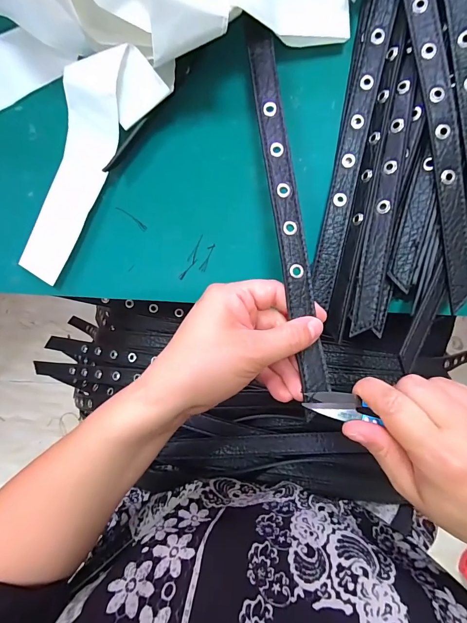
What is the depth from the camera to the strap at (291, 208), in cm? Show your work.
Edges: (254, 19), (316, 394)
Actual size across the line of sight: about 26.1 cm
Size in pixels = sqrt((316 - 254)^2 + (394 - 19)^2) = 380 px
Focal length: about 340 px
Distance = focal length * actual size / size in pixels = 340 * 26.1 / 380 = 23.4 cm
